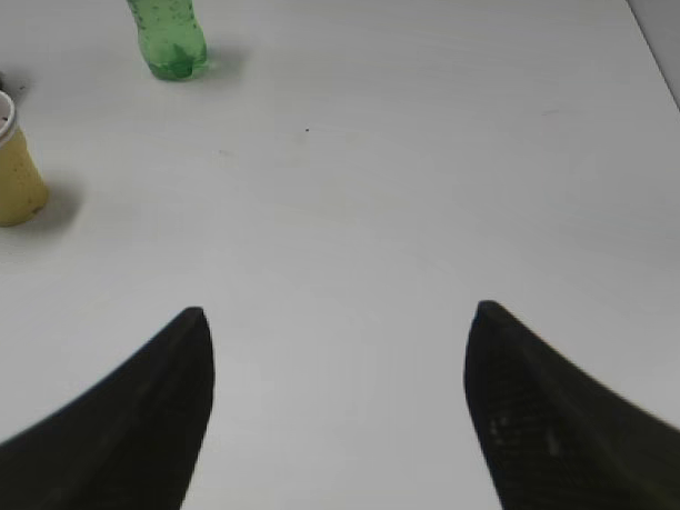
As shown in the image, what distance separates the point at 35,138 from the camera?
0.475 m

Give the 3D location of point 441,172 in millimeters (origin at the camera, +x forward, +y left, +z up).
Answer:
(446, -84, 68)

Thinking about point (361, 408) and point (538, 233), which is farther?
point (538, 233)

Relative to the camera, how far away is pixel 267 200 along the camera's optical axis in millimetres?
432

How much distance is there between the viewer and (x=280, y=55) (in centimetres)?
54.1

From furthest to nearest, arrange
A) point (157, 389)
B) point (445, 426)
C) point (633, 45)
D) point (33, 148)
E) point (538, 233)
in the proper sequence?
point (633, 45), point (33, 148), point (538, 233), point (445, 426), point (157, 389)

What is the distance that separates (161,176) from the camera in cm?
44.8

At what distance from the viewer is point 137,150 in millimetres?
466

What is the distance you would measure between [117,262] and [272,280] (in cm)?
11.5

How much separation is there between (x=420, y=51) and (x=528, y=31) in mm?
117

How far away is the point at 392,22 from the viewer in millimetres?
569

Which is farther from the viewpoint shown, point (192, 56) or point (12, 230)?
point (192, 56)

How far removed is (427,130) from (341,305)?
0.189 metres

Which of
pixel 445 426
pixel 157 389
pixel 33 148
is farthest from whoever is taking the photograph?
pixel 33 148

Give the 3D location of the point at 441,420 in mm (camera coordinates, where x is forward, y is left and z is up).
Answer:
(331, -61, -99)

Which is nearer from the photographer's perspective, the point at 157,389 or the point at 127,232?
the point at 157,389

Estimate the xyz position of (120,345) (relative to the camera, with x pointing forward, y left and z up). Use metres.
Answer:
(0.362, 0.143, -0.059)

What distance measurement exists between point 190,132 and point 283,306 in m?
0.197

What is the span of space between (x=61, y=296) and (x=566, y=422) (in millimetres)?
381

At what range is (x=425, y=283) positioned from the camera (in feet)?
1.262

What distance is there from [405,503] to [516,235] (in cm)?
20.7

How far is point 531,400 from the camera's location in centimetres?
8.9

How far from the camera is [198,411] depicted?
0.360ft
